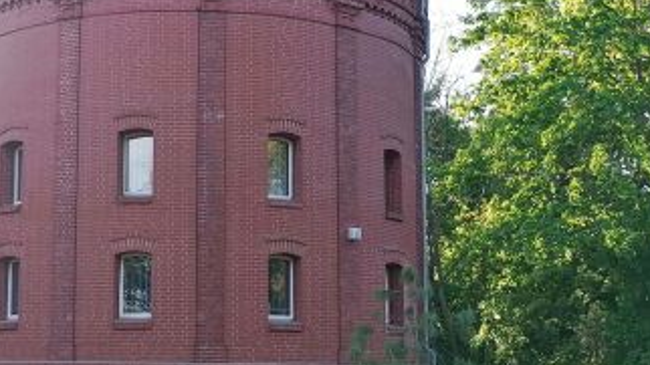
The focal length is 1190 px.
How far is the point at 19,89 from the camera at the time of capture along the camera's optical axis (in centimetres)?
2101

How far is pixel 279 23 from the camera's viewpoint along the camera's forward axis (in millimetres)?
20662

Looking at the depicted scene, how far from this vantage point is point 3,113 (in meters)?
21.2

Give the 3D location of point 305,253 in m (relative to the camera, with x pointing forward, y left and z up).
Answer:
(20.30, 0.33, -1.19)

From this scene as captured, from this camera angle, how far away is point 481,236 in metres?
24.1

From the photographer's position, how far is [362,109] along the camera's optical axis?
21.6 metres

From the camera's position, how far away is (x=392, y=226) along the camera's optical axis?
2231 centimetres

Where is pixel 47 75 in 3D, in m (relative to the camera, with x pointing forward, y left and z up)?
(20.56, 4.87, 1.89)

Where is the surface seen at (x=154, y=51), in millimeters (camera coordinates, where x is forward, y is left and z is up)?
(20066, 2889, 2233)

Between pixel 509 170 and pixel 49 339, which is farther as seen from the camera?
pixel 509 170

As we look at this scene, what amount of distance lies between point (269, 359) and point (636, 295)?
29.6ft

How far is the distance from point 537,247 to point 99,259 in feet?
27.6

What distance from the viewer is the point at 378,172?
2187cm

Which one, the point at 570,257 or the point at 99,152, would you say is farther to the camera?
the point at 570,257

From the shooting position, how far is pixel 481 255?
82.3 ft

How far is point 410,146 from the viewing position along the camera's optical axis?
23.5 meters

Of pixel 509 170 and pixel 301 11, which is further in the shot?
pixel 509 170

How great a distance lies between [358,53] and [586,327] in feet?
29.2

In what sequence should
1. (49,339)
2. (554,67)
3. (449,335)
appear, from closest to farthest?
(49,339) → (554,67) → (449,335)

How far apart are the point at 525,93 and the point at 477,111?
1934 mm

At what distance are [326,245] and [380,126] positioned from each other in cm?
277

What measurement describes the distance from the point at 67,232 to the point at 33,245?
868 millimetres

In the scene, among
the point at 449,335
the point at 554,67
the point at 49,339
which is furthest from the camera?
the point at 449,335
